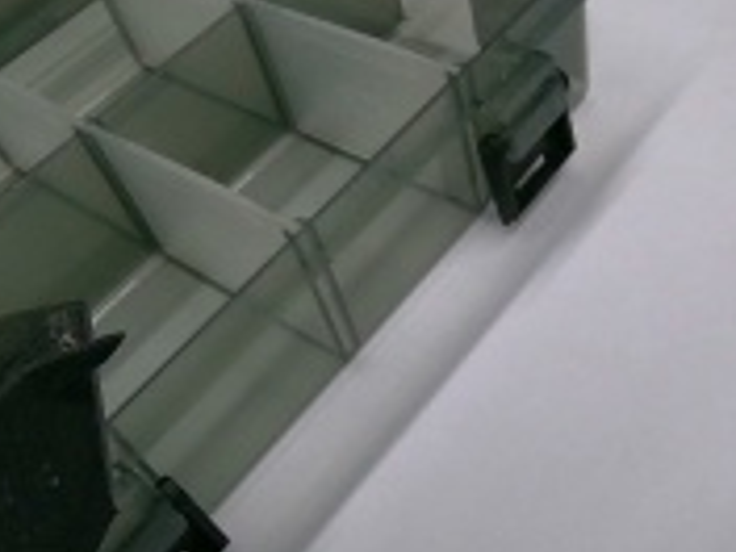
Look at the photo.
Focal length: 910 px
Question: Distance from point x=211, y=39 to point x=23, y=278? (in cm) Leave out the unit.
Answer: 6.7

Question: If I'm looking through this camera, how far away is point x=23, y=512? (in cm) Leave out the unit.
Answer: 7.7

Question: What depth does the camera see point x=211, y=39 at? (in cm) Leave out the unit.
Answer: 21.6

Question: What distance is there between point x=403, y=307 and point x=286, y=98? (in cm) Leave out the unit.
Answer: 6.9

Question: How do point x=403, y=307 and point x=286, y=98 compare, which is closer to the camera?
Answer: point x=403, y=307

